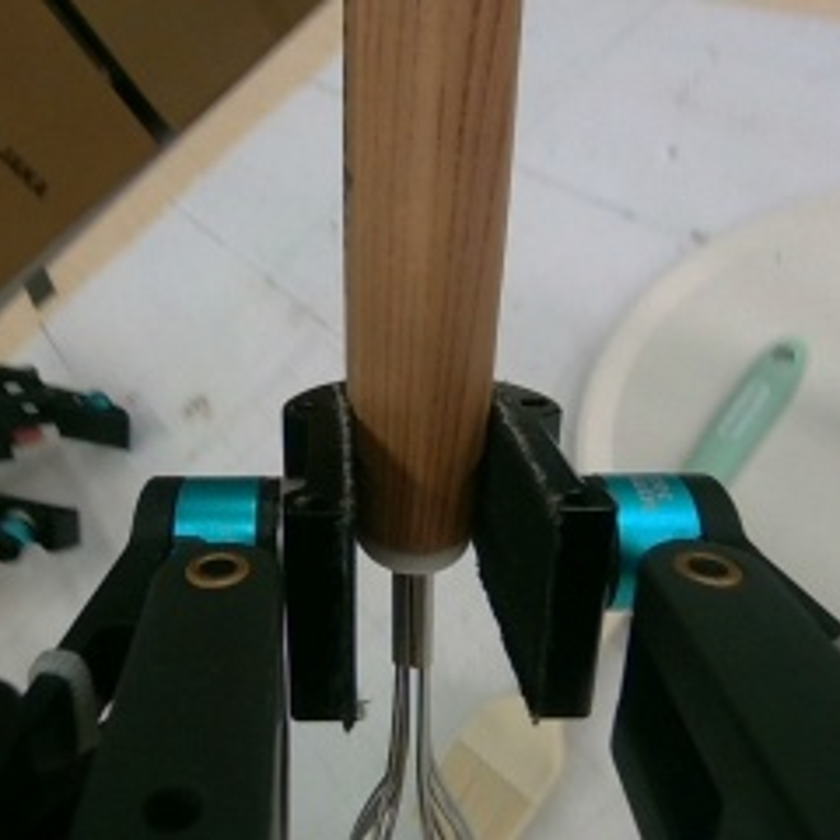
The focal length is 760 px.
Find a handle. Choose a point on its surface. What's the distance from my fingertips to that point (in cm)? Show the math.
Where the fingertips would meet: at (396, 462), depth ≈ 11.2 cm
Handle: at (432, 47), depth ≈ 7.3 cm
Ahead = object depth - fingertip depth = 7.3 - 11.2 = -3.9 cm
Right of the fingertips ≈ 0.0 cm
Down from the fingertips ≈ -4.2 cm
Straight-line distance = √(ahead² + right² + down²) = √((-3.9)² + 0.0² + (-4.2)²) = 5.7 cm
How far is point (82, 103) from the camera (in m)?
1.814
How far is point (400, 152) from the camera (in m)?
0.076
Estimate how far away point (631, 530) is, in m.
0.074
